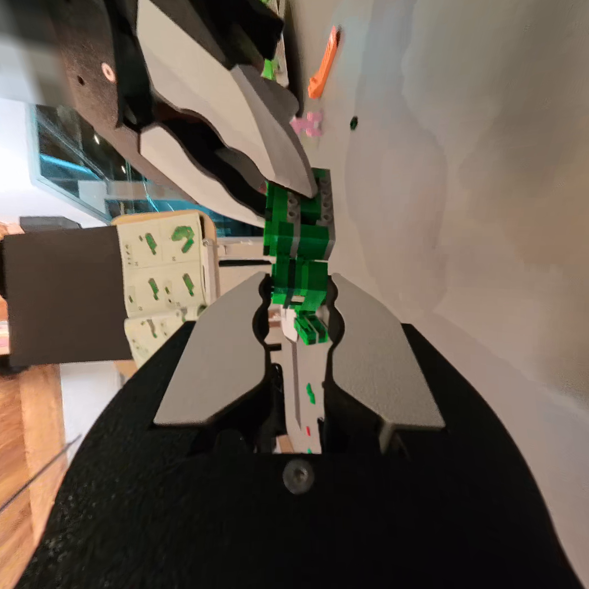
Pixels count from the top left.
What's the depth to point <111, 307>? I need it in cm.
Answer:
about 54.5 centimeters
Would point <388, 489> be more than 10 centimeters from the camera in this shot?
Answer:
no
Which is closest to the camera between point <72, 384> and point <480, 241>?
Answer:
point <480, 241>
Is point <540, 510> at a shallower depth than point <464, 44>?
Answer:
yes
Compute the depth of point <350, 229> in camera coordinates. I need it in cm.
Answer:
about 25.9 centimeters
So how far is point <540, 510> from point <111, 307>? I need it in cm.
Answer:
about 65.3 centimeters
Any idea how far point <464, 44> is from point <388, 489>? I need it in cm.
Answer:
about 18.5 centimeters
Work out how far point <350, 229> is from point <72, 384>. I need it in cm.
Answer:
about 453.6 centimeters
